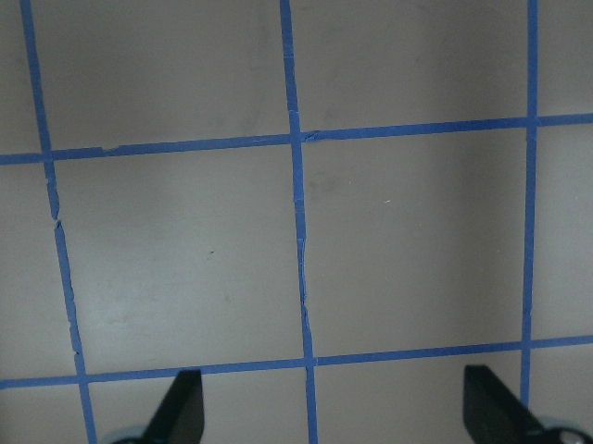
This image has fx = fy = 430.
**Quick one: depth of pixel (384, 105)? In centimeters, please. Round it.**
42 centimeters

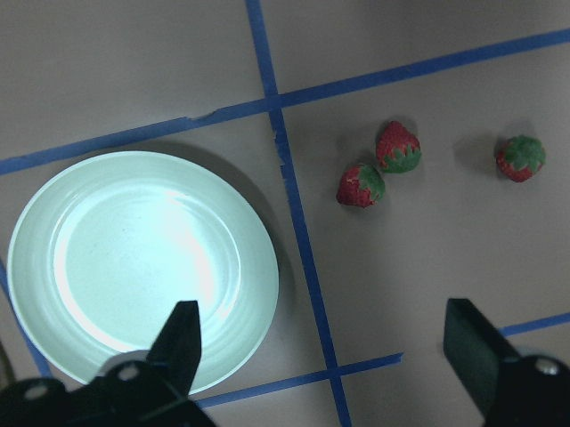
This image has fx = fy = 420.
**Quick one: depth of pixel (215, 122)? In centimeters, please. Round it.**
30 centimeters

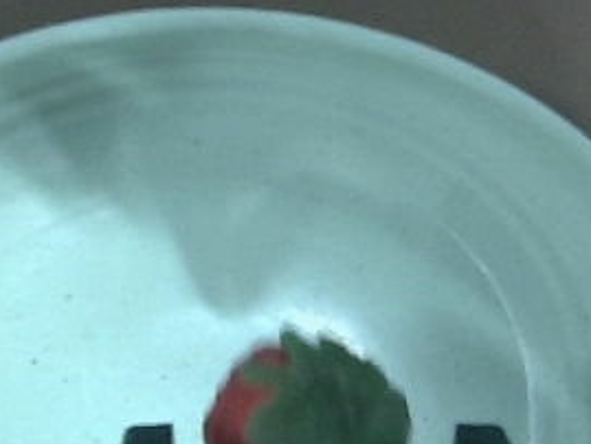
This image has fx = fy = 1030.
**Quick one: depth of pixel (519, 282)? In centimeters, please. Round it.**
20 centimeters

